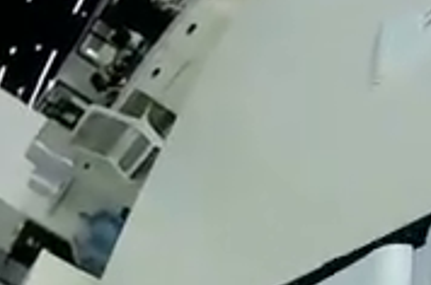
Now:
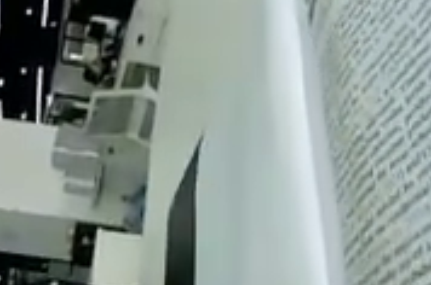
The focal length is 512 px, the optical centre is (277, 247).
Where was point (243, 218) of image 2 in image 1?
out of view
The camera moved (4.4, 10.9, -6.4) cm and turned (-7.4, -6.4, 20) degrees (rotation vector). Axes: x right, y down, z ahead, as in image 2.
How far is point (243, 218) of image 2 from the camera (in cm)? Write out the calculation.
In image 1: out of view, so can't triangulate
Estimated depth: about 22.4 cm
